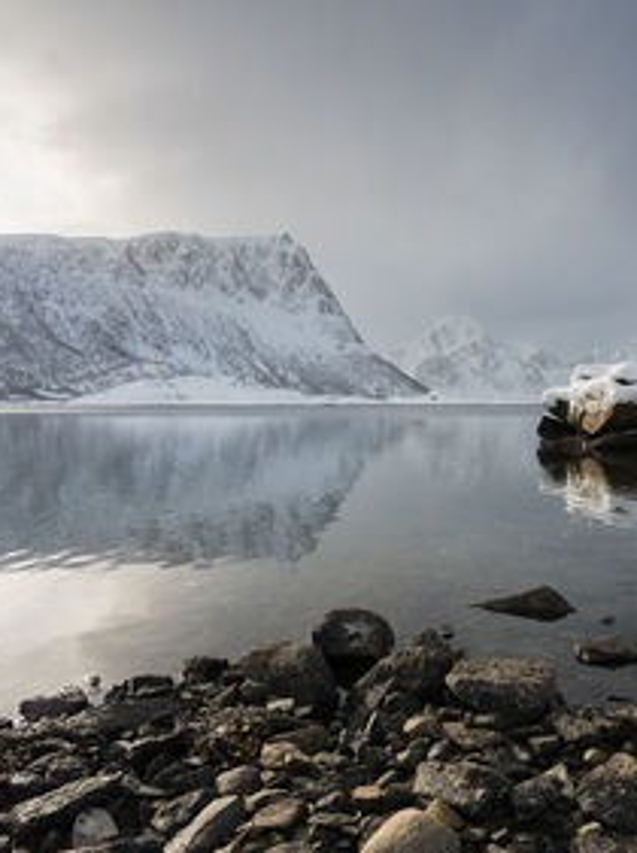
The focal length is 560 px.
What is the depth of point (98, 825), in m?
4.225
